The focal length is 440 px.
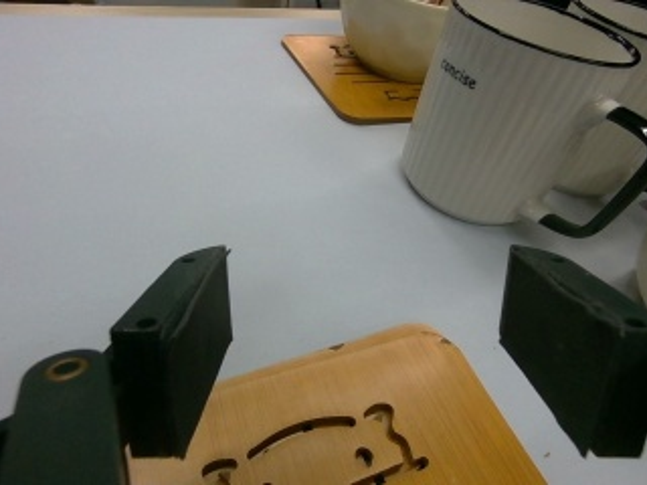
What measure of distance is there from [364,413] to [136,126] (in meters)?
0.204

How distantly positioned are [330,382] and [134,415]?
0.295ft

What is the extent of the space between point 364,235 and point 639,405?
158 millimetres

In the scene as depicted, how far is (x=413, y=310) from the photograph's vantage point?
193mm

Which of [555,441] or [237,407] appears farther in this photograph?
[555,441]

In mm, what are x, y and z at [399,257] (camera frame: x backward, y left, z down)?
(-215, -37, 7)

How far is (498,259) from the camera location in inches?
8.92

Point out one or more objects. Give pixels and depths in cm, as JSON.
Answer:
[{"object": "coaster", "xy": [348, 415], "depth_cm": 14.4}]

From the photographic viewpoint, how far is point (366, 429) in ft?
0.467

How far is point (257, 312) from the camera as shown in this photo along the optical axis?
0.585 ft

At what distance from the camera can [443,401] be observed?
0.152 metres

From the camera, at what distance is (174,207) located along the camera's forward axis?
21.3 centimetres

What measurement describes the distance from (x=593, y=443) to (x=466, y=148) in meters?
0.164

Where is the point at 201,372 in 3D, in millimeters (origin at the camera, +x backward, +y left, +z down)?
(-83, 23, 25)

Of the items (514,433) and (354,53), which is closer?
(514,433)

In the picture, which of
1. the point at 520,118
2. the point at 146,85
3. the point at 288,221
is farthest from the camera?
the point at 146,85

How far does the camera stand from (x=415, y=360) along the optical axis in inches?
6.40

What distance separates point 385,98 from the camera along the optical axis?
324 millimetres
